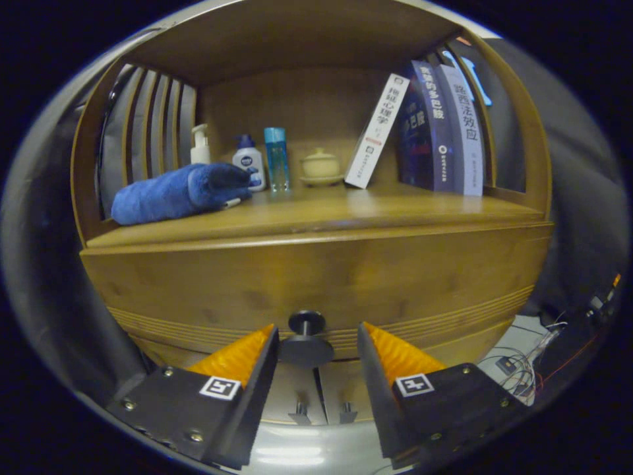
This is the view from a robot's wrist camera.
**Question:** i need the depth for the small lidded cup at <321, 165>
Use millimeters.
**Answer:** 358 mm

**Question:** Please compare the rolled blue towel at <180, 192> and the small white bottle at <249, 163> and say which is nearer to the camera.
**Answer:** the rolled blue towel

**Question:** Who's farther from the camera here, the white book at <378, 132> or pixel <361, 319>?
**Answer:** the white book at <378, 132>

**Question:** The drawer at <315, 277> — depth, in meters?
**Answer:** 0.143 m

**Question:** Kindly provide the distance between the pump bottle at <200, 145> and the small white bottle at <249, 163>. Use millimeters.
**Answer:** 122 mm

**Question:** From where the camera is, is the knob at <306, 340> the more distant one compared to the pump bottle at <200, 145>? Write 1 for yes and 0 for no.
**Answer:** 0

